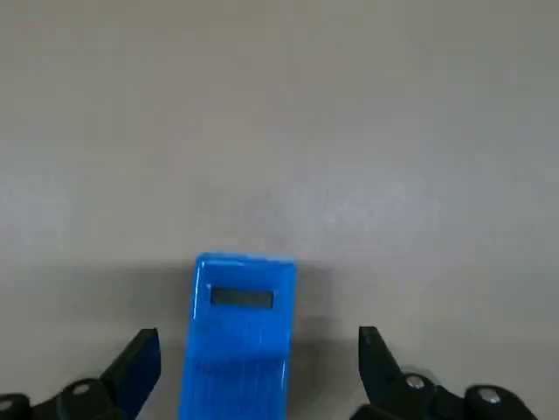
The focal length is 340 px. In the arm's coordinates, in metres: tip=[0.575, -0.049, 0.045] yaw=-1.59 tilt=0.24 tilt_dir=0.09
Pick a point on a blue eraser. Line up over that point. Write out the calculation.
Blue eraser: at (240, 328)
Going straight down, the gripper lands at: (262, 328)
Offset right in the picture ≈ -0.011 m
Offset up in the picture ≈ 0.000 m
Picture right, in the arm's axes = (cos(yaw), sin(yaw)) = (cos(-1.59), sin(-1.59)) = (-0.019, -1.000)
Picture up, in the arm's axes = (-sin(yaw), cos(yaw)) = (1.000, -0.019)
Move = offset right · picture right + offset up · picture up = -0.011 · (-0.019, -1.000) + 0.000 · (1.000, -0.019) = (0.000, 0.011) m
Goal = tip + move = (0.575, -0.049) + (0.000, 0.011) = (0.575, -0.038) m
Length of the move = √(0.000² + 0.011²) = 0.011 m
Already lined up (within 0.02 m)? 0.011 < 0.02, so yes
